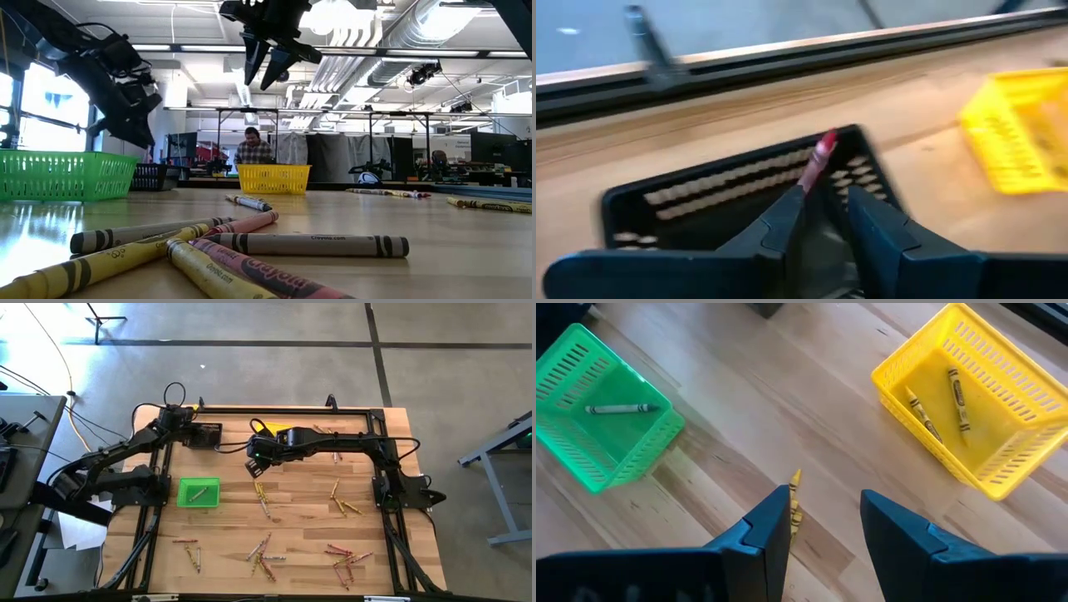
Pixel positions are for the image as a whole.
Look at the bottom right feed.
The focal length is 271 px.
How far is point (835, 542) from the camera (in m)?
0.280
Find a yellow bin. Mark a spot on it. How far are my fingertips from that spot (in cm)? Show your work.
Where the fingertips would meet: at (833, 499), depth ≈ 10.9 cm
Yellow bin: at (976, 402), depth ≈ 28.4 cm
Ahead = object depth - fingertip depth = 28.4 - 10.9 = 17.5 cm
Right of the fingertips ≈ 17.0 cm
Down from the fingertips ≈ -7.1 cm
Straight-line distance = √(ahead² + right² + down²) = √(17.5² + 17.0² + (-7.1)²) = 25.4 cm
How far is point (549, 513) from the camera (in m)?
0.312
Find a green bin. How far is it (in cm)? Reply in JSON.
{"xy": [602, 411], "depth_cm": 31.7}
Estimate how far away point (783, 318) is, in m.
0.324
